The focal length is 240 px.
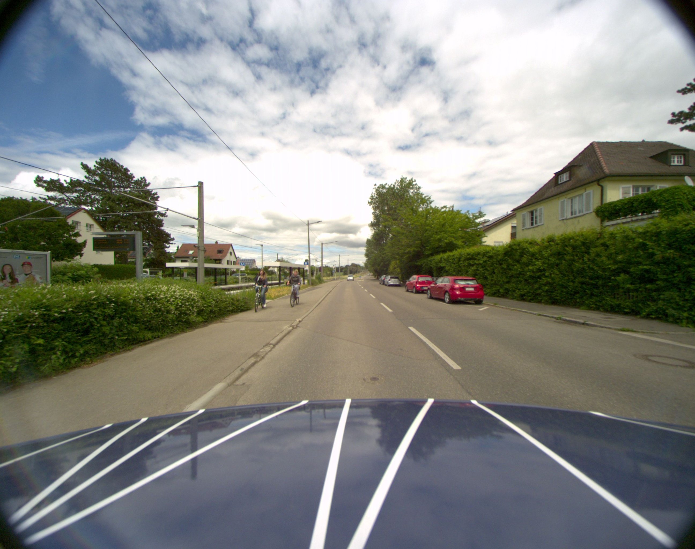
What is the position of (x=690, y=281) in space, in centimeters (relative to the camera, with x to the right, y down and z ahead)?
(899, 10, 642)

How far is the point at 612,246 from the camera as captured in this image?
27.2 feet

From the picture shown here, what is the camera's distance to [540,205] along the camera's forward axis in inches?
813

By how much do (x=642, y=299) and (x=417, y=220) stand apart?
1999cm

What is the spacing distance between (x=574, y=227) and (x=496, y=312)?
1298 cm

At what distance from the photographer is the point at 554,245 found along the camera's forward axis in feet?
35.4

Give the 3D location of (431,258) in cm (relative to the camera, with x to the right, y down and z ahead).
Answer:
(972, -224, 2874)

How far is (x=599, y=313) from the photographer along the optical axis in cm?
889

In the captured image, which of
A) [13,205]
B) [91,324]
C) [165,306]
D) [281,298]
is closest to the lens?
[91,324]

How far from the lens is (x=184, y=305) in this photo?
278 inches

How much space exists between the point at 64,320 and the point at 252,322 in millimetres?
4917

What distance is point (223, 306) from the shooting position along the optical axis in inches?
359

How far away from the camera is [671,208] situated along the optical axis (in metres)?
12.1

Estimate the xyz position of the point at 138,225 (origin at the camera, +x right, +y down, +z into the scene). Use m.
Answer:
(-37.02, -9.05, 42.88)

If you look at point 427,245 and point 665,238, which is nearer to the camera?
point 665,238

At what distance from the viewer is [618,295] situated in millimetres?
8288

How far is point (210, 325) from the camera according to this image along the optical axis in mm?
8234

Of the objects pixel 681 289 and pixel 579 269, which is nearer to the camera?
pixel 681 289

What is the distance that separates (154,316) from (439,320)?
8287mm

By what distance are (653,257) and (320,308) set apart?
1177cm

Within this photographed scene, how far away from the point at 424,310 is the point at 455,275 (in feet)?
35.1

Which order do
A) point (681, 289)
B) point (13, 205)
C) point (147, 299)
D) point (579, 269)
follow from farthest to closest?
point (13, 205) > point (579, 269) > point (681, 289) > point (147, 299)

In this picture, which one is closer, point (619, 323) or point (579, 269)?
point (619, 323)
